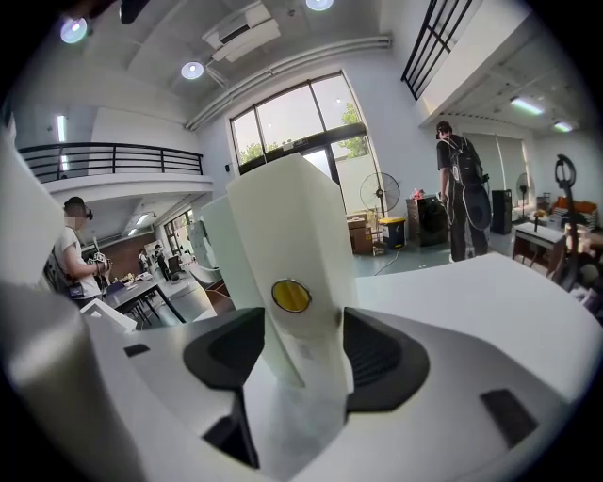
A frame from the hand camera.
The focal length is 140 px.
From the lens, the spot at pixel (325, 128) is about 2.8 metres away.
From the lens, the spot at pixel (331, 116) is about 2.7 metres away.
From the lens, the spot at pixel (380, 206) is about 2.8 metres away.
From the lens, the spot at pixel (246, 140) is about 3.5 metres away.
